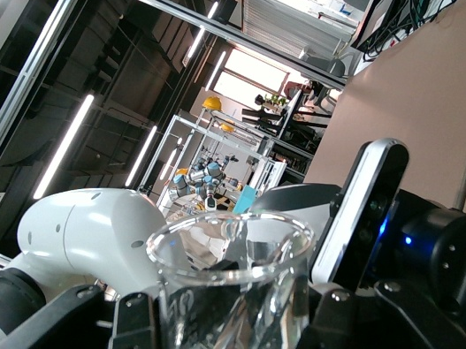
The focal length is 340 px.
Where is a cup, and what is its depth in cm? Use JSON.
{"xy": [214, 309], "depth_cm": 9.5}
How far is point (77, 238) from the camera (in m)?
0.412
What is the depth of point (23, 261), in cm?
45.0
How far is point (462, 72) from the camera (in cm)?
54.5
